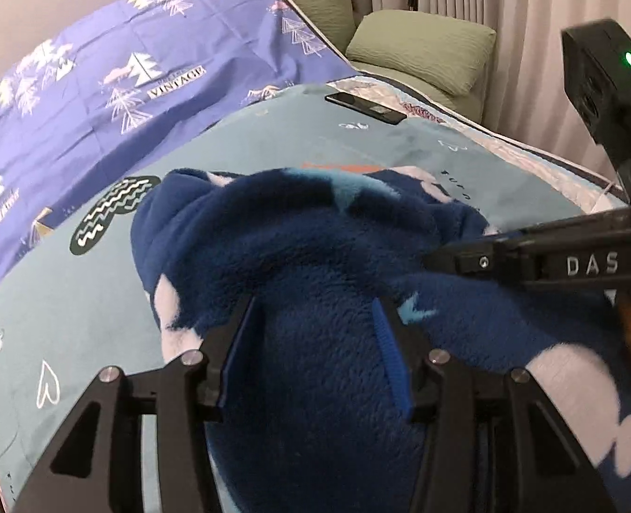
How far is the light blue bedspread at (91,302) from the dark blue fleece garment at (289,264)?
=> 0.218 m
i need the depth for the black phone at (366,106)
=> 0.477 m
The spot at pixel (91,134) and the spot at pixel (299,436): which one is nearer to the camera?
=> the spot at pixel (299,436)
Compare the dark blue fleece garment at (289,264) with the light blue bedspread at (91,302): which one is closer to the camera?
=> the dark blue fleece garment
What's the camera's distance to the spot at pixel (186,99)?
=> 0.553 m
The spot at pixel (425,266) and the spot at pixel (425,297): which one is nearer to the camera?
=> the spot at pixel (425,297)
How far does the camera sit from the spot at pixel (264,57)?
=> 0.662 m
